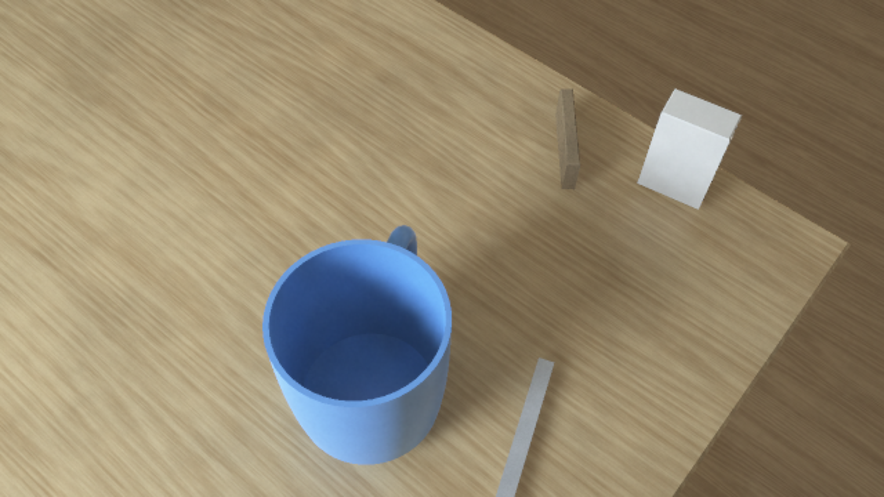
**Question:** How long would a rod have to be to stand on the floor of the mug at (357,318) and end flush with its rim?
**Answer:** 8.3 cm

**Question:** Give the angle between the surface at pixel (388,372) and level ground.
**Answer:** 0°

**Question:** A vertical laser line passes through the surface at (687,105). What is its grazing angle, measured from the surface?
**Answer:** 90°

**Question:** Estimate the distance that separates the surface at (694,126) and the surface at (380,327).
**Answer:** 19.8 cm

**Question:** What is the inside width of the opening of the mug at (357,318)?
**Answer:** 7.6 cm

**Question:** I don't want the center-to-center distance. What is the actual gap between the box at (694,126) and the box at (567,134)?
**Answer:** 3.8 cm

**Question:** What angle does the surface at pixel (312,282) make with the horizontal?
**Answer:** 89°

